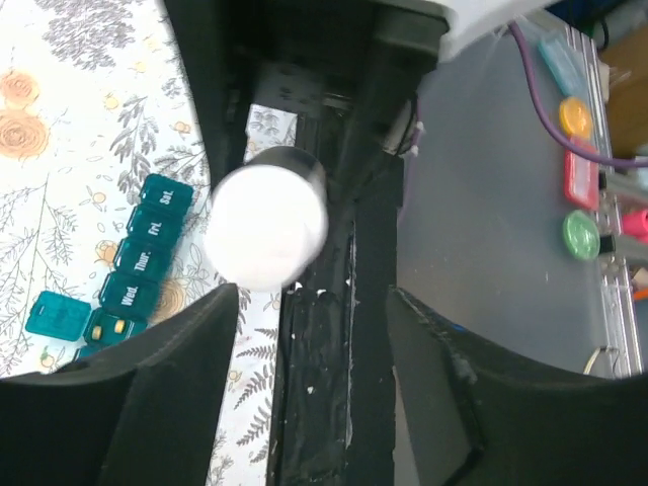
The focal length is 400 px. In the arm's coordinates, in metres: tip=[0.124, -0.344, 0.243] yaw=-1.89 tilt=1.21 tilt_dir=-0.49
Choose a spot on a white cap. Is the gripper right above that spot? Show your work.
White cap: pixel (268, 222)
Where the gripper would land: (207, 335)
Gap right in the picture ~ -0.020 m (measured in the arm's xy plane; from this camera angle, the point appears right of the landing spot)
Gap up in the picture ~ 0.024 m
Picture right, in the arm's axes = (cos(yaw), sin(yaw)) = (cos(-1.89), sin(-1.89)) = (-0.314, -0.949)
Picture up, in the arm's axes = (-sin(yaw), cos(yaw)) = (0.949, -0.314)
Move = gap right * picture right + gap up * picture up = -0.020 * (-0.314, -0.949) + 0.024 * (0.949, -0.314) = (0.029, 0.011) m
New position = tip + move = (0.124, -0.344) + (0.029, 0.011) = (0.153, -0.333) m
Length of the move = sqrt(0.029**2 + 0.011**2) = 0.031 m
Lined up (within 0.02 m)? 0.031 >= 0.02, so no
